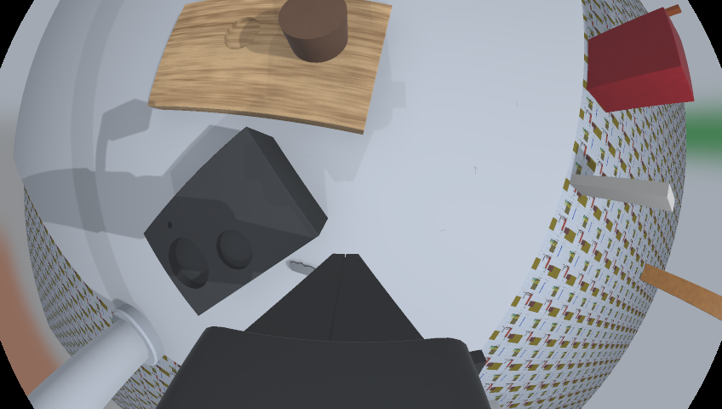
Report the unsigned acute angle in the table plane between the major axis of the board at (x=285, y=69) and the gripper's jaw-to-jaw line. 12°.
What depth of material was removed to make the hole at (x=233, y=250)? 0.2 inches.
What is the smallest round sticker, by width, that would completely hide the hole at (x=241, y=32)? 1.2 inches.
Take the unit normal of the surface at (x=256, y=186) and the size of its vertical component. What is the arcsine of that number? 90°.
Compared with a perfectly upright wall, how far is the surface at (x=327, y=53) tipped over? 0°.
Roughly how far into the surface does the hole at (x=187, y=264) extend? 0.3 inches.
